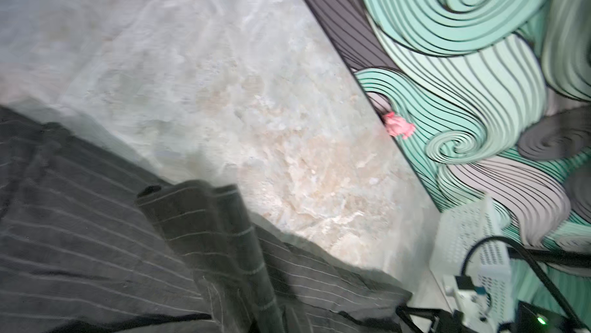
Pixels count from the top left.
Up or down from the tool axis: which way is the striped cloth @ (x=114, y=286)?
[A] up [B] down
B

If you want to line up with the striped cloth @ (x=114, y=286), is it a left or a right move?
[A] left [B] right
A

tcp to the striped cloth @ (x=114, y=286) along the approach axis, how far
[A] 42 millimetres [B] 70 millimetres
B

